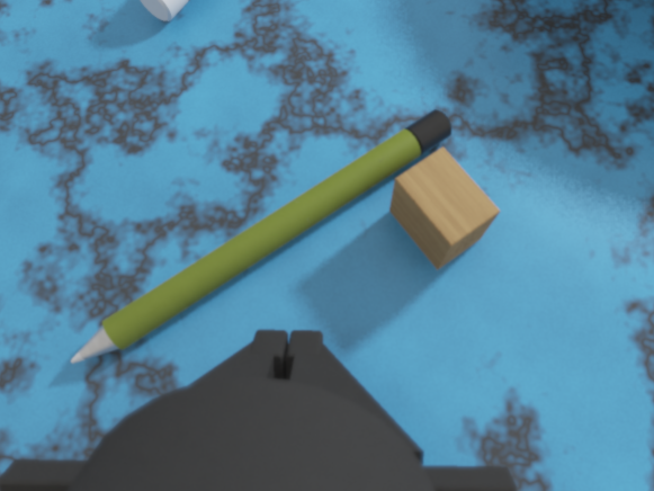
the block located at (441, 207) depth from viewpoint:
6 inches
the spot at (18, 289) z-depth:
7 inches
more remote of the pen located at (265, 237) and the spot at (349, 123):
The spot at (349, 123)
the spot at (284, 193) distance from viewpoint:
7 inches
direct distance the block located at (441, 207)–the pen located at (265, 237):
2 inches
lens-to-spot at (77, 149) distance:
7 inches
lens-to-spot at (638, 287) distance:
6 inches
